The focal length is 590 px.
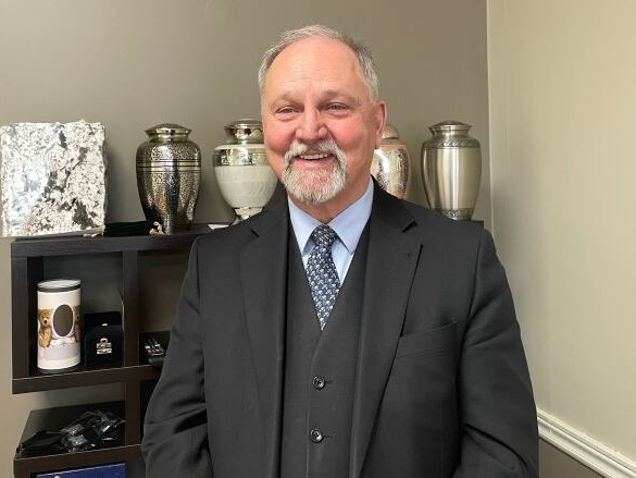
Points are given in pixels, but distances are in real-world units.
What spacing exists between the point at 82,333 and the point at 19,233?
1.06 ft

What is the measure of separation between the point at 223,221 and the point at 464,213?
2.44ft

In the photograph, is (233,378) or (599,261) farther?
(599,261)

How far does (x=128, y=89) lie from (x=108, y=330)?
71 cm

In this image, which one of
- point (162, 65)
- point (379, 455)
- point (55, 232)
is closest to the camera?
point (379, 455)

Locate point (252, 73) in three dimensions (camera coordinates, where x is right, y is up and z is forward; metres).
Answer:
(-0.20, 0.52, 1.85)

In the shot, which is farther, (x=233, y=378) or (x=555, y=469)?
(x=555, y=469)

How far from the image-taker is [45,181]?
146 cm

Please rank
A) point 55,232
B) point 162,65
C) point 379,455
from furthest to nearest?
point 162,65 > point 55,232 > point 379,455

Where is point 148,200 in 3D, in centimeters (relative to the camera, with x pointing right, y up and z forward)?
(-46, 10, 158)

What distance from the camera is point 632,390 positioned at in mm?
1497

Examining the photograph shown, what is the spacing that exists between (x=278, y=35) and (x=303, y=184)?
0.89 meters

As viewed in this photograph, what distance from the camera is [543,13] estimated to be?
5.92ft

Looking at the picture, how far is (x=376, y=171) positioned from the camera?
173 cm

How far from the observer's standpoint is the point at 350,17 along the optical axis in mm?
1949

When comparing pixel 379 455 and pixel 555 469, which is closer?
pixel 379 455

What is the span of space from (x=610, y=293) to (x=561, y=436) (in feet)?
1.59

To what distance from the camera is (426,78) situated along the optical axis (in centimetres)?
204

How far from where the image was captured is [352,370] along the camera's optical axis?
1.10m

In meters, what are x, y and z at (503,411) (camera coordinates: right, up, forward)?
(0.34, -0.32, 1.11)

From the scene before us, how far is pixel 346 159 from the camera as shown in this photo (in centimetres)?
117

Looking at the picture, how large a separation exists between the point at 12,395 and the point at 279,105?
1199 mm

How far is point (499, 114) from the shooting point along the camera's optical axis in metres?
2.05
